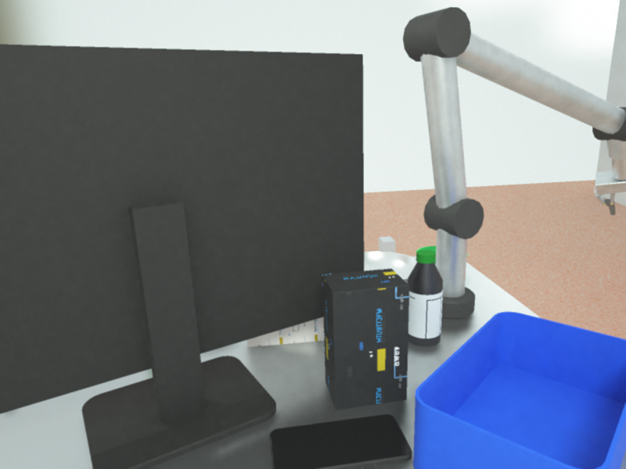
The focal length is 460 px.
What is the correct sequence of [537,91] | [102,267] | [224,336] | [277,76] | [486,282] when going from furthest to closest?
1. [486,282]
2. [537,91]
3. [224,336]
4. [277,76]
5. [102,267]

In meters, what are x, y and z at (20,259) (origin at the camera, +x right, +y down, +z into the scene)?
(-0.299, 0.026, 0.476)

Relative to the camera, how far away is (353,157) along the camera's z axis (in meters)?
0.66

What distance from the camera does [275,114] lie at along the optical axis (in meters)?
0.58

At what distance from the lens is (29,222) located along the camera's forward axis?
47.2cm

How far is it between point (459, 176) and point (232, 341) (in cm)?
45.6

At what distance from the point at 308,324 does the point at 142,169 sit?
37.9 centimetres

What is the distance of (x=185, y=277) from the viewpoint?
1.780ft

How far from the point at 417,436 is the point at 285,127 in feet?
1.29

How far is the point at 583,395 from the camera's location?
0.61m

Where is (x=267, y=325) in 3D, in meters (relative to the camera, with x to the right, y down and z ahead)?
(-0.064, 0.127, 0.648)

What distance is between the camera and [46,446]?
553 mm

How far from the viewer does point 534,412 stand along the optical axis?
578 mm

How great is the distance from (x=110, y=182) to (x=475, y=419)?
509 millimetres

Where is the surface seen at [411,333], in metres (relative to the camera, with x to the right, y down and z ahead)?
(0.160, 0.160, 0.751)

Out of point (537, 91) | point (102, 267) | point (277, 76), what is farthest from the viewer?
point (537, 91)

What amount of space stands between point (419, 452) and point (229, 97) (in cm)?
44.8

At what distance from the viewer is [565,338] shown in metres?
0.62

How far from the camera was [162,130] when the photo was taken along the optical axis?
1.704ft

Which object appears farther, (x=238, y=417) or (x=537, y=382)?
(x=537, y=382)

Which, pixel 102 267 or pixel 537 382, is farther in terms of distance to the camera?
pixel 537 382

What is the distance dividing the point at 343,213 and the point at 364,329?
0.588 feet
